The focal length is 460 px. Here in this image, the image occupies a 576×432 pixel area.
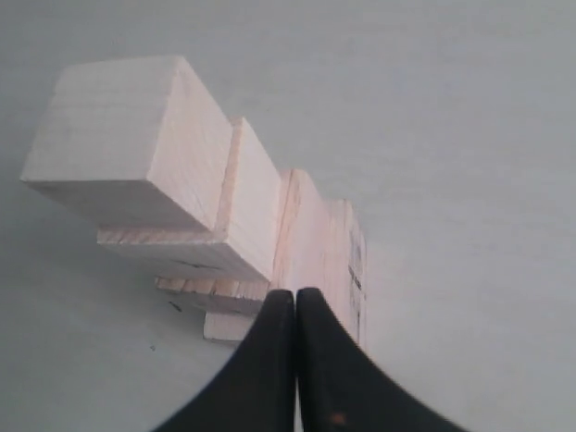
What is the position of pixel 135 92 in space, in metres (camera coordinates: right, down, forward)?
(-0.041, -0.034, 0.123)

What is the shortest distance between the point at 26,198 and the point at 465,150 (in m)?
0.395

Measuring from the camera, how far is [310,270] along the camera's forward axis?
0.216 metres

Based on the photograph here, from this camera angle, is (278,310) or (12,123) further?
(12,123)

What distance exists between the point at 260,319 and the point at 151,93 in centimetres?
6.7

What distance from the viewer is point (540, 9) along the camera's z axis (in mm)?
361

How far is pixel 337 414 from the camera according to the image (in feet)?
0.218

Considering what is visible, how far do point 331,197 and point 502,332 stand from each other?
0.145m

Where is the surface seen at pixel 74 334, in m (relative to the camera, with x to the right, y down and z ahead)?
(-0.168, 0.093, 0.368)

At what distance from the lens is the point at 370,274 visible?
1.048 ft

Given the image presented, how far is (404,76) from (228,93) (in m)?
0.158

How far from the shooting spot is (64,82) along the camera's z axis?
132 millimetres

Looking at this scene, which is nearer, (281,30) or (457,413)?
(457,413)

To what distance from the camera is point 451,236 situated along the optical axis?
31.4cm

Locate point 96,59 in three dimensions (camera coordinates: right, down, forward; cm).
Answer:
(-20.6, -16.9, 48.8)

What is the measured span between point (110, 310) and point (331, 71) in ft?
0.886

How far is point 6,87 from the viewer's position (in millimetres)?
512

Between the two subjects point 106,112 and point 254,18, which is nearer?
point 106,112

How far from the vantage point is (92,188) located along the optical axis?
0.119m

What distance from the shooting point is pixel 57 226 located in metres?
0.415

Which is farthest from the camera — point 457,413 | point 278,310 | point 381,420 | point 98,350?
point 98,350

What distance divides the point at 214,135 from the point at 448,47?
29.7cm

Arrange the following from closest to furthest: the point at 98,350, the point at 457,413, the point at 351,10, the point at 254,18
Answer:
the point at 457,413 < the point at 98,350 < the point at 351,10 < the point at 254,18
